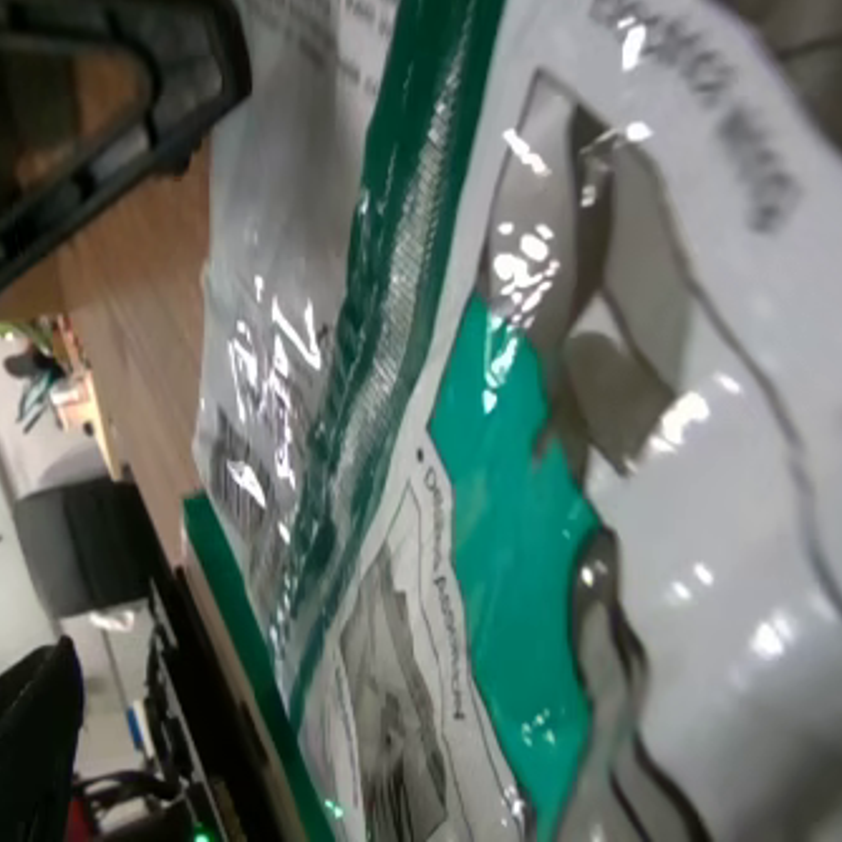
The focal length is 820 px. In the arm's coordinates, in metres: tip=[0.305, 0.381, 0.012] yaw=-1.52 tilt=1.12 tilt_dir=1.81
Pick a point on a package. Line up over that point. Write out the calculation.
Package: at (606, 530)
Where the gripper would land: (521, 604)
Offset right in the image ≈ 0.010 m
Offset up in the image ≈ 0.023 m
Image right, in the arm's axes = (cos(yaw), sin(yaw)) = (cos(-1.52), sin(-1.52)) = (0.051, -0.999)
Image up, in the arm's axes = (-sin(yaw), cos(yaw)) = (0.999, 0.051)
Move = offset right × image right + offset up × image up = 0.010 × (0.051, -0.999) + 0.023 × (0.999, 0.051) = (0.023, -0.009) m
New position = tip + move = (0.305, 0.381) + (0.023, -0.009) = (0.328, 0.372) m
Distance to move = √(0.023² + (-0.009)²) = 0.025 m
Lined up before moving (within 0.02 m)? 0.025 ≥ 0.02, so no
